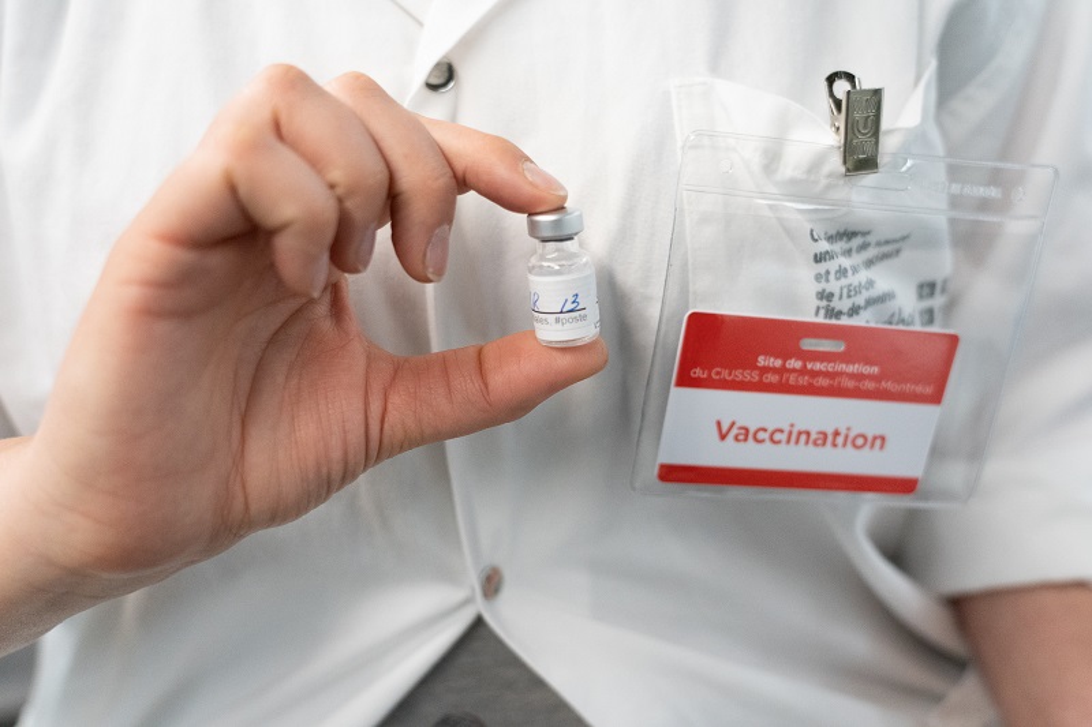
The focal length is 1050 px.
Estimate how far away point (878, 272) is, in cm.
32.3
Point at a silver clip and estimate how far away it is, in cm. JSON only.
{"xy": [856, 123], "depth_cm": 29.3}
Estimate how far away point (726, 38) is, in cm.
31.2
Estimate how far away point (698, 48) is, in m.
0.309
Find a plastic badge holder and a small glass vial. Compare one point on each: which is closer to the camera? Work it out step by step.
Plastic badge holder: at (849, 288), depth ≈ 32.1 cm
Small glass vial: at (561, 280), depth ≈ 27.5 cm
Depths: 27.5 < 32.1
Answer: small glass vial
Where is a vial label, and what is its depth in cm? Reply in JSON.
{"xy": [564, 307], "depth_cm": 27.8}
